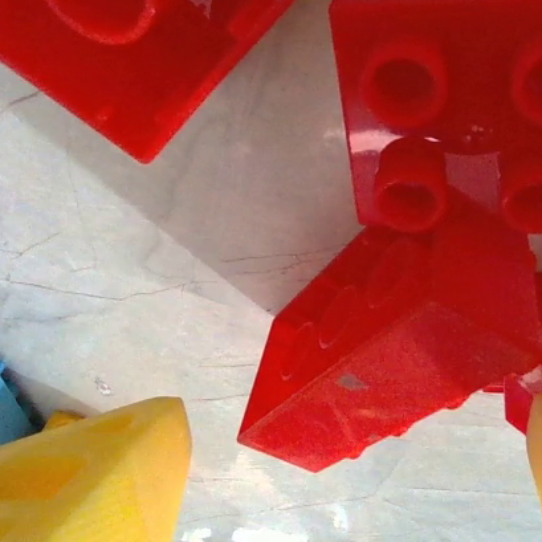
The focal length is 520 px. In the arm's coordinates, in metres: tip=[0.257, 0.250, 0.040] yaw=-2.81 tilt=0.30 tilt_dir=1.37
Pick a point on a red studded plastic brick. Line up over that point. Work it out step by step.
Red studded plastic brick: pixel (123, 8)
Spot straight below the gripper: (357, 422)
Error right in the image ≈ -0.025 m
Error up in the image ≈ 0.069 m
Image right, in the arm's axes = (cos(yaw), sin(yaw)) = (cos(-2.81), sin(-2.81)) = (-0.946, -0.326)
Image up, in the arm's axes = (-sin(yaw), cos(yaw)) = (0.326, -0.946)
Move = error right × image right + error up × image up = -0.025 × (-0.946, -0.326) + 0.069 × (0.326, -0.946) = (0.046, -0.057) m
Goal = tip + move = (0.257, 0.250) + (0.046, -0.057) = (0.303, 0.193) m
Length of the move = √(0.046² + (-0.057)²) = 0.073 m
Lined up already (within 0.02 m)? 0.073 ≥ 0.02, so no
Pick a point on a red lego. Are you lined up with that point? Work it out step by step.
Red lego: pixel (412, 320)
Spot straight below the gripper: (357, 422)
Error right in the image ≈ 0.009 m
Error up in the image ≈ 0.032 m
Image right, in the arm's axes = (cos(yaw), sin(yaw)) = (cos(-2.81), sin(-2.81)) = (-0.946, -0.326)
Image up, in the arm's axes = (-sin(yaw), cos(yaw)) = (0.326, -0.946)
Move = error right × image right + error up × image up = 0.009 × (-0.946, -0.326) + 0.032 × (0.326, -0.946) = (0.002, -0.033) m
Goal = tip + move = (0.257, 0.250) + (0.002, -0.033) = (0.259, 0.217) m
Length of the move = √(0.002² + (-0.033)²) = 0.033 m
Lined up (within 0.02 m)? 0.033 ≥ 0.02, so no
